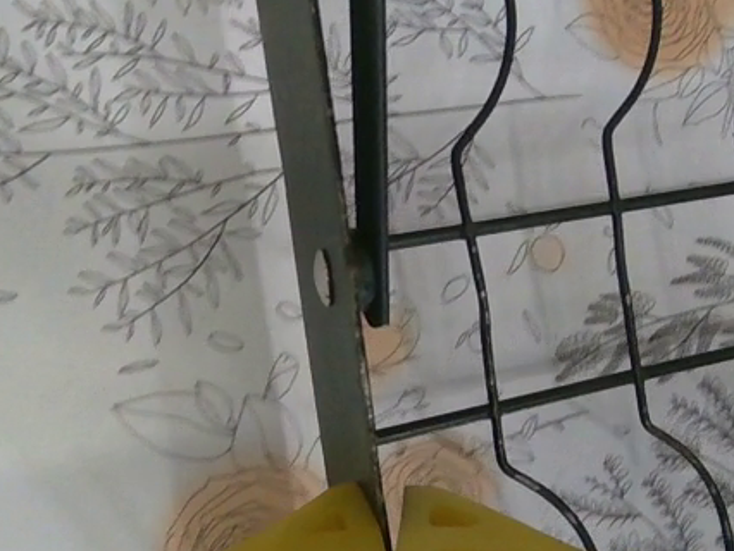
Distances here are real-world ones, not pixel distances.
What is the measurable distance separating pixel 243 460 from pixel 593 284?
0.095 m

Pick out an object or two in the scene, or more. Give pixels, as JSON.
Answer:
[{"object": "dish rack", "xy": [316, 207]}]

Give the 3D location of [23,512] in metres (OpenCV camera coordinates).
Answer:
(-0.071, 0.049, 0.139)

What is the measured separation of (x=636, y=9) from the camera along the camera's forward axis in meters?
0.175

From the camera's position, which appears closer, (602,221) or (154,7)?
(154,7)

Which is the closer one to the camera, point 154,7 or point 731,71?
point 154,7

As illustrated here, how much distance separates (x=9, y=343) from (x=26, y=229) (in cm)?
2.4

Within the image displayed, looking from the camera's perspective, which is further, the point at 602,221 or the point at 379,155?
the point at 602,221

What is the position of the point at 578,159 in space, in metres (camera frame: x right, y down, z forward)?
(0.054, -0.030, 0.169)

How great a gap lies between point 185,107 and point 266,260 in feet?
0.126

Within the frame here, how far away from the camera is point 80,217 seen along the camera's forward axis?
14.4 centimetres

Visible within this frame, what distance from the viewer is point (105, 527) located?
0.142m

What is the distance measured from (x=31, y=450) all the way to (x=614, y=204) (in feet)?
0.483

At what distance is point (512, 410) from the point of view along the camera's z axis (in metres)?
0.162

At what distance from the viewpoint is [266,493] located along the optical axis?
0.149 meters

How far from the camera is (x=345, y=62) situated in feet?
0.516

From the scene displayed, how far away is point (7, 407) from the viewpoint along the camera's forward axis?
139 millimetres

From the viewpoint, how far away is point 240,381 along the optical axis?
0.489 ft
